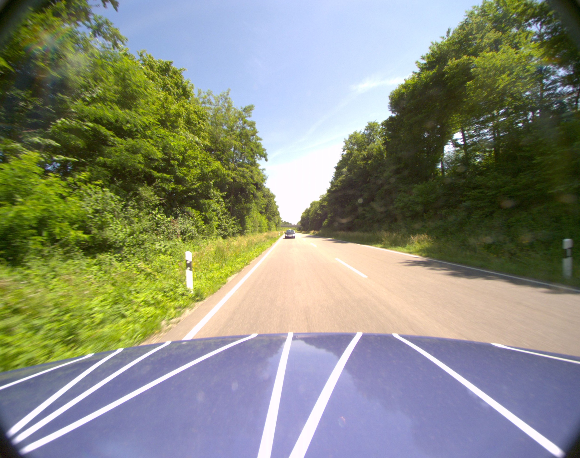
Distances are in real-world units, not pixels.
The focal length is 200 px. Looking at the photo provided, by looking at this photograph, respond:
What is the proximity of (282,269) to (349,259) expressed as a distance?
3771 mm

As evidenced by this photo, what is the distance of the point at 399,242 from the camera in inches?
611

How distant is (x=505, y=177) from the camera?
500 inches

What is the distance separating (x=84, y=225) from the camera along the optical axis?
6.14 metres

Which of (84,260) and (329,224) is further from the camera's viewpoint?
(329,224)

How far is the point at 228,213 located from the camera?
1902 cm

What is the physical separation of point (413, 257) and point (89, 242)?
13.1 meters

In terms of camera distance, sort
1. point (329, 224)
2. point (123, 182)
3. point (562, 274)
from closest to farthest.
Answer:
point (562, 274) → point (123, 182) → point (329, 224)

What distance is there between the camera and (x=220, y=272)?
8.49 m

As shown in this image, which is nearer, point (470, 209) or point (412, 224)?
point (470, 209)

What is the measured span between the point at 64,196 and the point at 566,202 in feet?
61.6

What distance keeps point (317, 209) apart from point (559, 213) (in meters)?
66.7

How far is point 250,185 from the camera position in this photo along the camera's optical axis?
20.6 metres

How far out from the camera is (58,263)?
5268 millimetres

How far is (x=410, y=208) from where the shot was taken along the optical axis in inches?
742

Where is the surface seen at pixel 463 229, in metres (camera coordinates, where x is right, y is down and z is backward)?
(10.86, -0.12, -12.82)

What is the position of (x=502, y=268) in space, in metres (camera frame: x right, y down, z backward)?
(7.13, 1.26, -6.87)

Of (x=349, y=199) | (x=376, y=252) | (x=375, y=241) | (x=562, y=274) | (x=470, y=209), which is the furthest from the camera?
(x=349, y=199)

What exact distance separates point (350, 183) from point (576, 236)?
1196 inches

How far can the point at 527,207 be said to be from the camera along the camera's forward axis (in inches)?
424

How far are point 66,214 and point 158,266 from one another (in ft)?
10.1

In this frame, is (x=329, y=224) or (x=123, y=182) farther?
(x=329, y=224)

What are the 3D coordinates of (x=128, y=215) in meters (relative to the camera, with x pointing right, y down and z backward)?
(-6.60, -0.62, -8.26)
